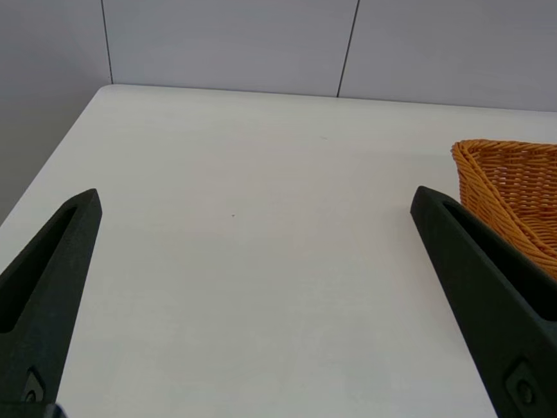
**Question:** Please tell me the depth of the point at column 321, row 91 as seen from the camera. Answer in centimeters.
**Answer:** 74 centimetres

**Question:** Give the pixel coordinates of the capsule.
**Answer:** not found

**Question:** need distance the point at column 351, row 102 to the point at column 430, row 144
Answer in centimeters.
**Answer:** 16 centimetres

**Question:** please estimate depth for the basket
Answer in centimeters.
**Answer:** 48 centimetres

